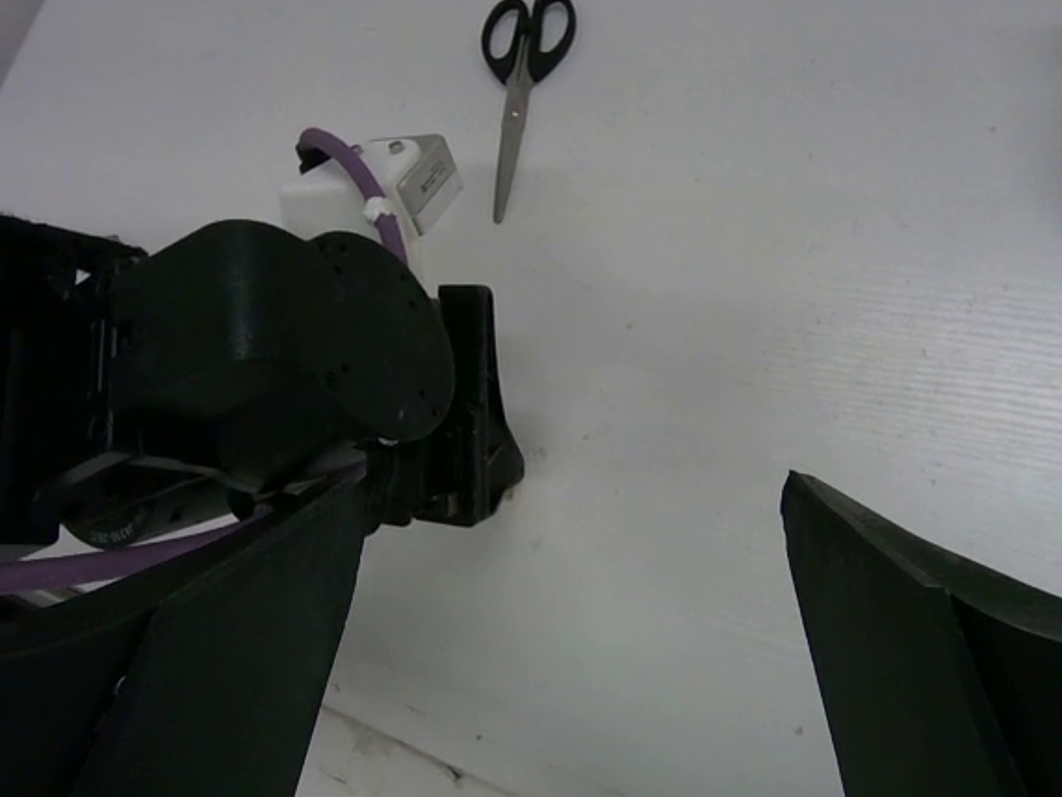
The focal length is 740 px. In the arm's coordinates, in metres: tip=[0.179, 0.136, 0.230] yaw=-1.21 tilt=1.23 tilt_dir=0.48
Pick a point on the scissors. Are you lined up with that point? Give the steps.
Scissors: pixel (526, 64)
Where the gripper would land if lowered vertically: (737, 582)
Offset right in the image ≈ -0.105 m
Offset up in the image ≈ 0.321 m
Image right, in the arm's axes = (cos(yaw), sin(yaw)) = (cos(-1.21), sin(-1.21)) = (0.353, -0.936)
Image up, in the arm's axes = (-sin(yaw), cos(yaw)) = (0.936, 0.353)
Move = offset right × image right + offset up × image up = -0.105 × (0.353, -0.936) + 0.321 × (0.936, 0.353) = (0.263, 0.212) m
New position = tip + move = (0.179, 0.136) + (0.263, 0.212) = (0.442, 0.348) m
Distance to move = √(0.263² + 0.212²) = 0.338 m
Lined up (within 0.02 m)? 0.338 ≥ 0.02, so no
